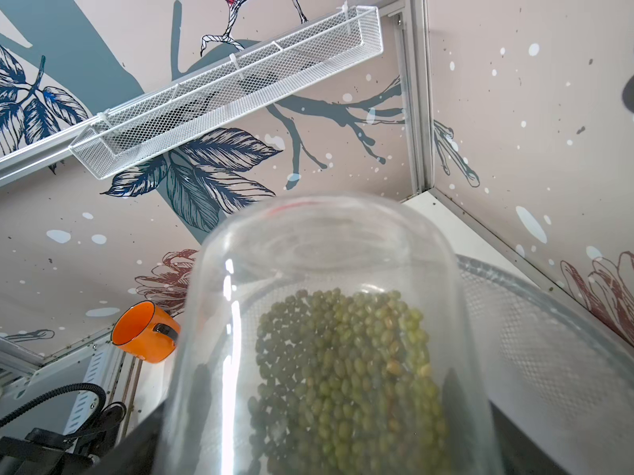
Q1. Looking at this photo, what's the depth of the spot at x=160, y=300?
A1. It's about 66.5 cm away.

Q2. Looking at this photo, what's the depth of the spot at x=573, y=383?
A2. It's about 12.9 cm away.

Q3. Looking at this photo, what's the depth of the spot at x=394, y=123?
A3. It's about 58.1 cm away.

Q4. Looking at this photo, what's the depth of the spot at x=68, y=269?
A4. It's about 56.4 cm away.

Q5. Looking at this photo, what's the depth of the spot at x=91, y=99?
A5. It's about 42.3 cm away.

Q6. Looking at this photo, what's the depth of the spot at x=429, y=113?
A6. It's about 55.2 cm away.

